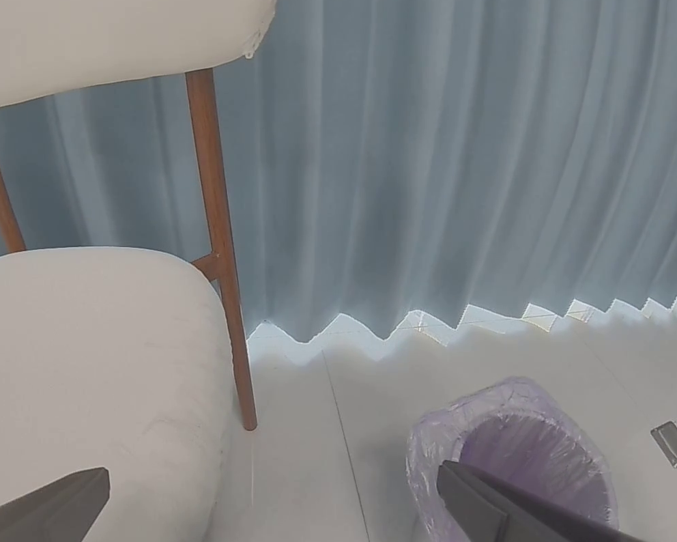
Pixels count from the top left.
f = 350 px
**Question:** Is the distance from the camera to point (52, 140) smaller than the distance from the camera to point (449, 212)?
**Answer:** yes

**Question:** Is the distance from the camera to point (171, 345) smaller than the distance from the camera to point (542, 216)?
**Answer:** yes

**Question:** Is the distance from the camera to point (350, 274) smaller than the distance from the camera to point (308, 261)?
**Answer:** no

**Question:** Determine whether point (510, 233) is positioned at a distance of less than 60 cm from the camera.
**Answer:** no

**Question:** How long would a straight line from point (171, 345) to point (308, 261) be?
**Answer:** 48.1 cm

